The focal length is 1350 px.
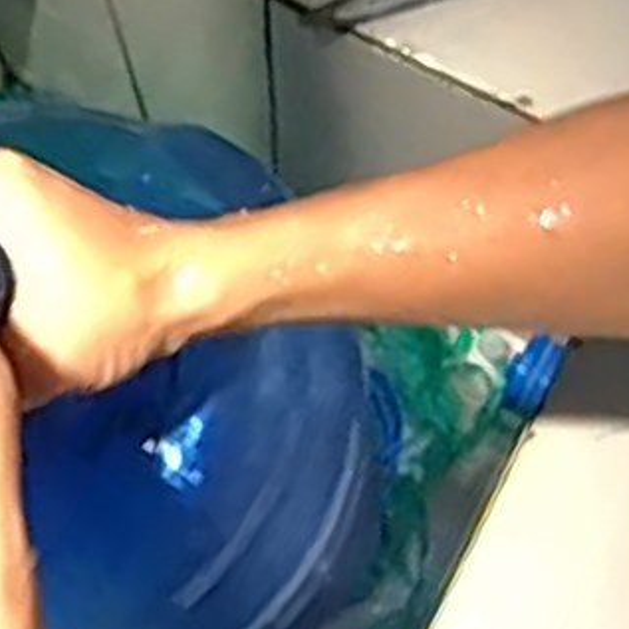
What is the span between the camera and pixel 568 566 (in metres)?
0.617

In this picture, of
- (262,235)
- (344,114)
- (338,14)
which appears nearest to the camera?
(262,235)

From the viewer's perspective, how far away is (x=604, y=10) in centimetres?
68.7

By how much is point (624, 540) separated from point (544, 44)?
0.818ft

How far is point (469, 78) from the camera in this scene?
0.683 meters

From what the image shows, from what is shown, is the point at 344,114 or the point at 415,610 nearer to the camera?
the point at 344,114

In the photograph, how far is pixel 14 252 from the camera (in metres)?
0.432

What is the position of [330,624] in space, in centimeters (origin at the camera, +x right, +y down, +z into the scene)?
(1.1, 20.7, 94.1)

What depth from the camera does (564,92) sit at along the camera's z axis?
683 millimetres

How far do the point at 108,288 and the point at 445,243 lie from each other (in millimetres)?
110

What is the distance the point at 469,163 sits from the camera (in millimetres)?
447

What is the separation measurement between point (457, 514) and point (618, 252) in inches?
21.70

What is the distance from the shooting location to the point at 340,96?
796 mm

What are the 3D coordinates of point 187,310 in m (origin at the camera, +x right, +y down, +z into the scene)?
(-0.042, -0.002, 0.452)

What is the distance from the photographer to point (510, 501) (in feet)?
2.048

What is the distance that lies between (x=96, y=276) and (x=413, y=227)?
0.342 feet

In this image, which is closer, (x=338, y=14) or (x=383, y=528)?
(x=338, y=14)

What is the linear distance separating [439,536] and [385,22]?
0.403 meters

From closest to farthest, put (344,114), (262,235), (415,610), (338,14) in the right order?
(262,235) → (338,14) → (344,114) → (415,610)

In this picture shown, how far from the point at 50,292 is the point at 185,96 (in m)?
0.548

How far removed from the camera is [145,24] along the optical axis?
36.47 inches

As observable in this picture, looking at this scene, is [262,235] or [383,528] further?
[383,528]

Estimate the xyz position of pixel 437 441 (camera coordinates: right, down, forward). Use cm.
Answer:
(8.8, 9.0, 98.6)
